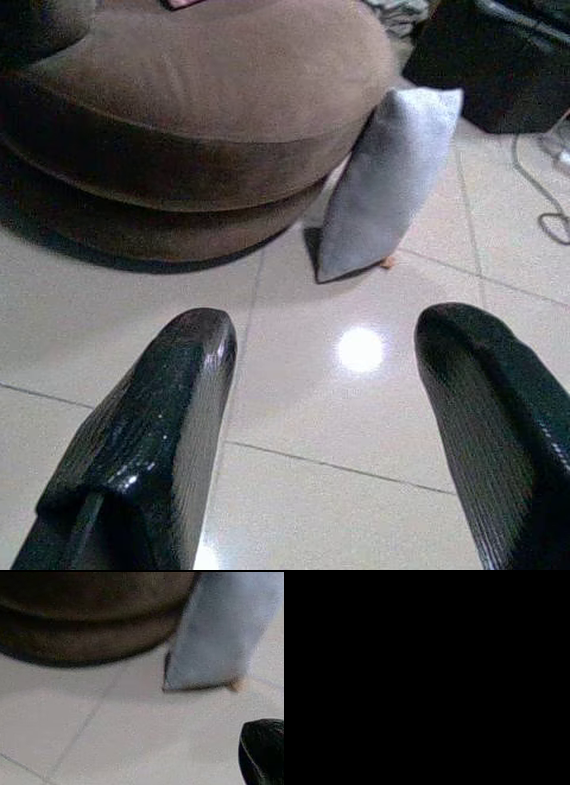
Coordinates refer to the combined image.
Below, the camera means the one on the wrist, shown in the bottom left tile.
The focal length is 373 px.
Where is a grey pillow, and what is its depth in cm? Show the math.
Position in the image: (231, 607)
Edges: (192, 594), (268, 622)
Size in the image = sqrt((268 - 192)^2 + (622 - 594)^2) = 81 px
Real size ≈ 19.1 cm
Depth = focal length * real size / size in the image = 373 * 19.1 / 81 = 88.0 cm
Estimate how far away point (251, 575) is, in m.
0.80
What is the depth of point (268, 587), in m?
0.82
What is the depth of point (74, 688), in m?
0.99
